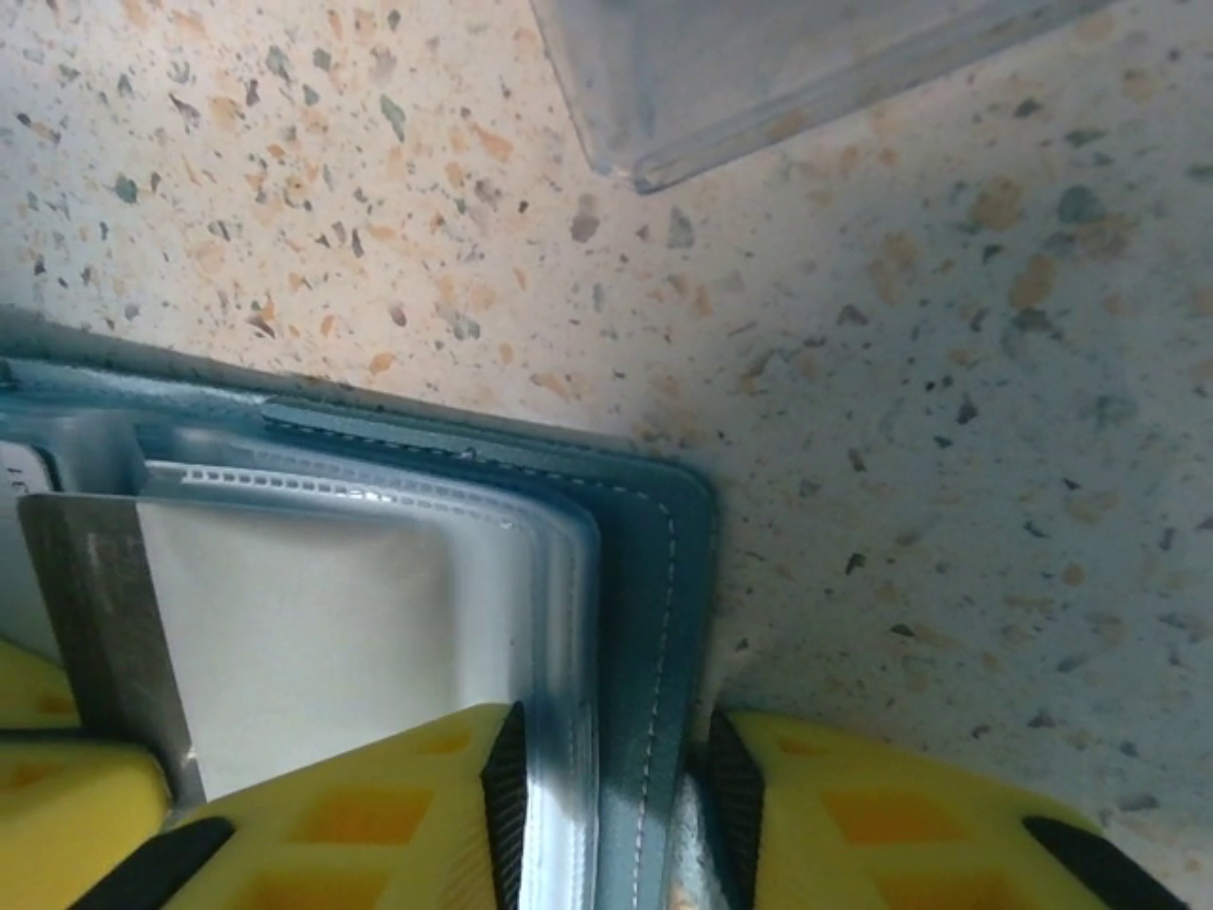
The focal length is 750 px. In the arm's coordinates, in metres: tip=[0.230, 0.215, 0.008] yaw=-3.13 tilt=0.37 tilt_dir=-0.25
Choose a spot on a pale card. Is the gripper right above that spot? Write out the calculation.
Pale card: at (304, 626)
Going straight down, the gripper lands at: (620, 738)
Offset right in the picture ≈ -0.042 m
Offset up in the picture ≈ 0.011 m
Picture right, in the arm's axes = (cos(yaw), sin(yaw)) = (cos(-3.13), sin(-3.13)) = (-1.000, -0.012)
Picture up, in the arm's axes = (-sin(yaw), cos(yaw)) = (0.012, -1.000)
Move = offset right * picture right + offset up * picture up = -0.042 * (-1.000, -0.012) + 0.011 * (0.012, -1.000) = (0.042, -0.010) m
Goal = tip + move = (0.230, 0.215) + (0.042, -0.010) = (0.272, 0.205) m
Distance to move = sqrt(0.042^2 + (-0.010)^2) = 0.043 m
Lined up (within 0.02 m)? 0.043 >= 0.02, so no
